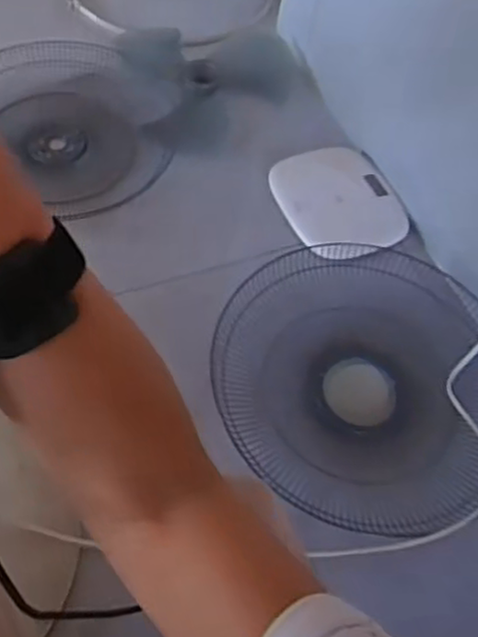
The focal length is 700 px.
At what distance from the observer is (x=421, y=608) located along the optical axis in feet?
3.107

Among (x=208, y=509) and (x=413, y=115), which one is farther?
(x=413, y=115)

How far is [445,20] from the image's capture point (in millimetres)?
1131

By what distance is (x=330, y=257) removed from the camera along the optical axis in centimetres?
112.2

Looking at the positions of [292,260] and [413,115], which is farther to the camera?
[413,115]

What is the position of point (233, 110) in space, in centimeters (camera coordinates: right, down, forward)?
(-1.2, -41.7, 140.2)

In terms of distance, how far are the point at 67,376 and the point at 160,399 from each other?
41 mm

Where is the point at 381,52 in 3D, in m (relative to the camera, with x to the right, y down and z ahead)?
(0.249, -0.468, 1.255)

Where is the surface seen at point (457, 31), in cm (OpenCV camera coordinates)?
(33.5, -44.3, 111.5)

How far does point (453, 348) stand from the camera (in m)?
1.077

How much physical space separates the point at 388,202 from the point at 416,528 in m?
0.590

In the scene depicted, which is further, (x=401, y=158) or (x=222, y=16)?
(x=222, y=16)

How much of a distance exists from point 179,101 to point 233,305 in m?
0.525

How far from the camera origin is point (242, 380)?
1009mm

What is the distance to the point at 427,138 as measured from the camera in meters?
1.206

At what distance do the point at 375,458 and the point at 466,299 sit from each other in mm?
312

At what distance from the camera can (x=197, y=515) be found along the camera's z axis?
0.286 m

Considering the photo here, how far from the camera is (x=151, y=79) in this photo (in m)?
1.351

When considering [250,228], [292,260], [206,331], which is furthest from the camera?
[250,228]

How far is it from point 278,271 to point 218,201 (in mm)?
228

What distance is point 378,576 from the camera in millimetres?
945

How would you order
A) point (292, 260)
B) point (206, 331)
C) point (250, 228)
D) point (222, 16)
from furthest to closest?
point (222, 16) → point (250, 228) → point (292, 260) → point (206, 331)

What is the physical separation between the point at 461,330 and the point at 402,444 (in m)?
0.219
